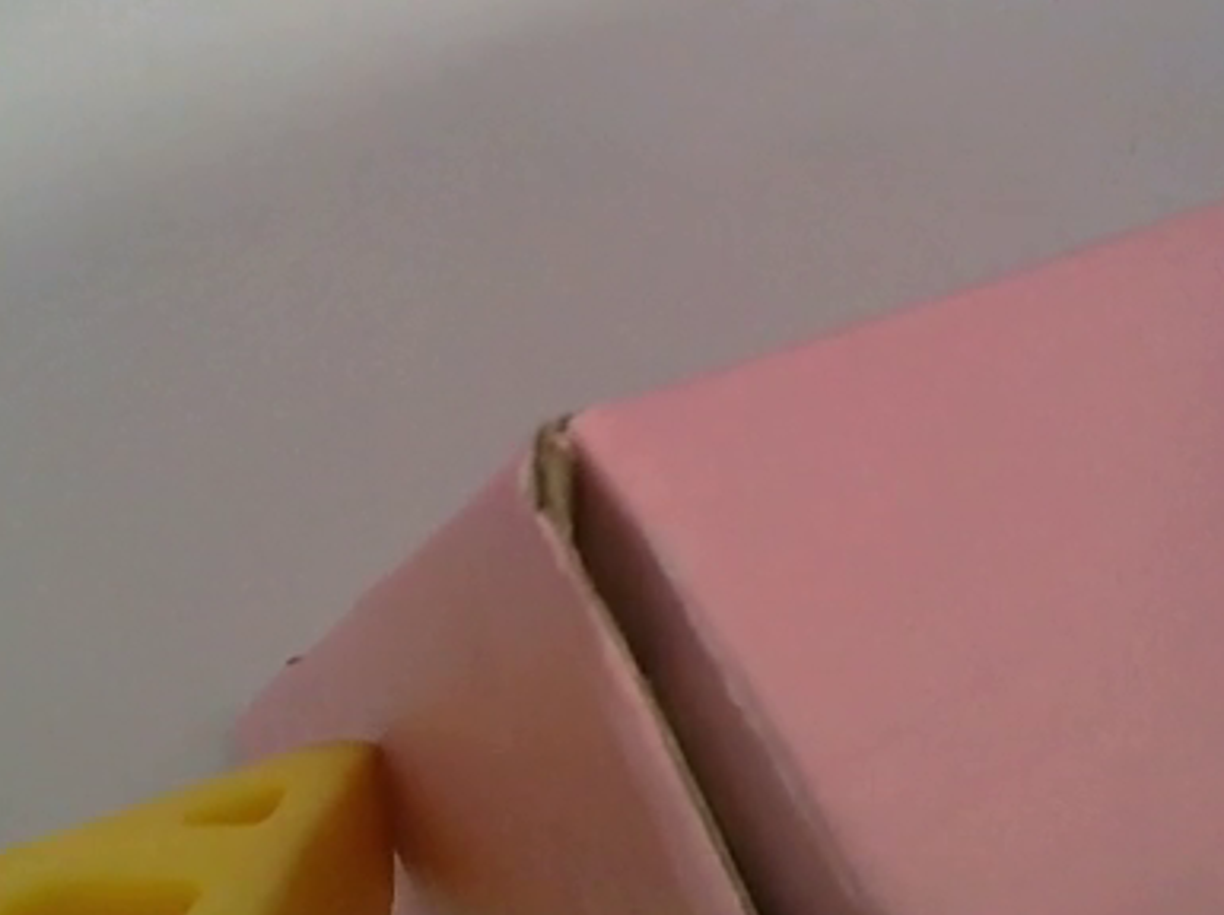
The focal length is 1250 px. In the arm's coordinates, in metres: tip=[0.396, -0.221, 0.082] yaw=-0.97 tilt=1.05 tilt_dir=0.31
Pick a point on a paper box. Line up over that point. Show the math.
Paper box: pixel (1136, 602)
Spot straight below the gripper: (708, 808)
Error right in the image ≈ 0.009 m
Error up in the image ≈ 0.006 m
Image right, in the arm's axes = (cos(yaw), sin(yaw)) = (cos(-0.97), sin(-0.97)) = (0.565, -0.825)
Image up, in the arm's axes = (-sin(yaw), cos(yaw)) = (0.825, 0.565)
Move = error right × image right + error up × image up = 0.009 × (0.565, -0.825) + 0.006 × (0.825, 0.565) = (0.010, -0.004) m
New position = tip + move = (0.396, -0.221) + (0.010, -0.004) = (0.406, -0.225) m
Distance to move = √(0.010² + (-0.004)²) = 0.011 m
Already lined up (within 0.02 m)? 0.011 < 0.02, so yes
